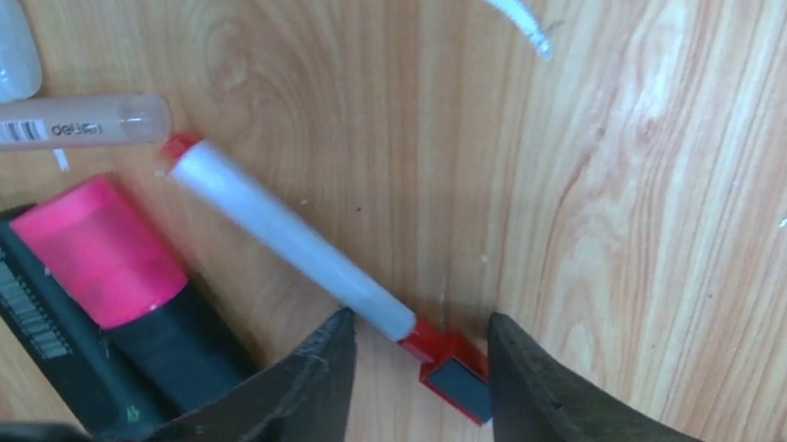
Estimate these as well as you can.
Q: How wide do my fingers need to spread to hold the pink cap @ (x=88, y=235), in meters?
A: I'd estimate 0.033 m.
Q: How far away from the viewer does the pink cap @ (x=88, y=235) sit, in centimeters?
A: Maybe 12.8 cm.
